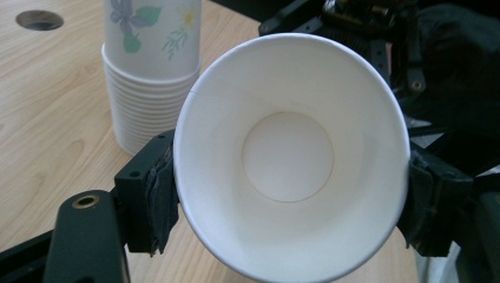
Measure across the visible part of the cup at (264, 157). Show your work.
Real span ~ 7.4 cm
Opposite edges: (173, 157), (408, 157)
Span in pixels = 408 - 173 = 235 px
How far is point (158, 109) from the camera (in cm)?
19.9
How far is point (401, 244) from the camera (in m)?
0.266
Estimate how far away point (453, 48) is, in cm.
22.3
